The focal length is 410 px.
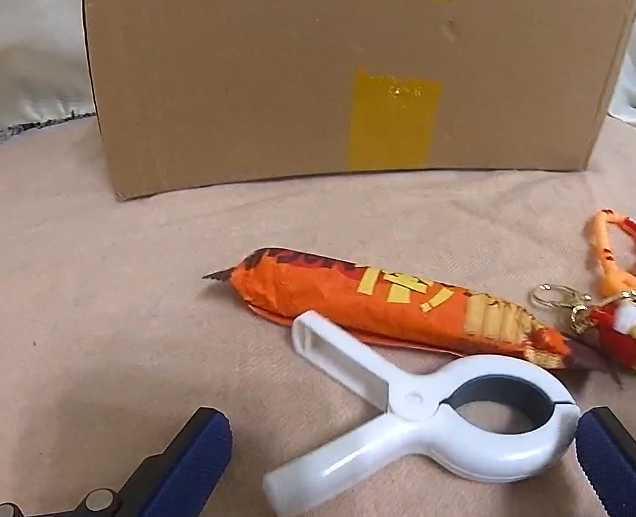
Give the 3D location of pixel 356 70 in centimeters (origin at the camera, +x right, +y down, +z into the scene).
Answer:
(1.7, -10.2, 20.6)

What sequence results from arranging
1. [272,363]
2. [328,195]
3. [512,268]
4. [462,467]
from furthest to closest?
[328,195]
[512,268]
[272,363]
[462,467]

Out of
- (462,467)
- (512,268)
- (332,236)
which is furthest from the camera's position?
(332,236)

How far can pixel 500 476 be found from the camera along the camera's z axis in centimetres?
8.8

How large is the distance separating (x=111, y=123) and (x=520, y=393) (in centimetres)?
23.5

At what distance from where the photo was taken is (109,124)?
8.02 inches

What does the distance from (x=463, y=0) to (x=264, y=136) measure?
0.437 feet

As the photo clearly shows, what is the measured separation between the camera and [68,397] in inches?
4.99

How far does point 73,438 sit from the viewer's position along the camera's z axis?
4.45 inches

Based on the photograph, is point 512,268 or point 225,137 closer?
point 512,268

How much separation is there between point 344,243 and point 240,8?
0.131 meters

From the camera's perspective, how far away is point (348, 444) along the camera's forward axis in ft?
0.313

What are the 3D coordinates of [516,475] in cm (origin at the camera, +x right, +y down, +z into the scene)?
(5.0, 5.7, 8.7)

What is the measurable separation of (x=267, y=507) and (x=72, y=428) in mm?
76

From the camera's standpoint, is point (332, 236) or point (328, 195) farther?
point (328, 195)

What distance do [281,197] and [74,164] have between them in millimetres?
204

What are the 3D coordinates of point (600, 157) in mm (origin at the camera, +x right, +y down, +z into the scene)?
(245, -96, 295)

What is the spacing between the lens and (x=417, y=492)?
9.6cm

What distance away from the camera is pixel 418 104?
22.2cm

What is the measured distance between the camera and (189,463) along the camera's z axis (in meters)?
0.087

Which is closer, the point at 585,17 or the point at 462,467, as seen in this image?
the point at 462,467

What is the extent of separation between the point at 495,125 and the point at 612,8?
0.389 feet

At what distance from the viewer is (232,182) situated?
242mm
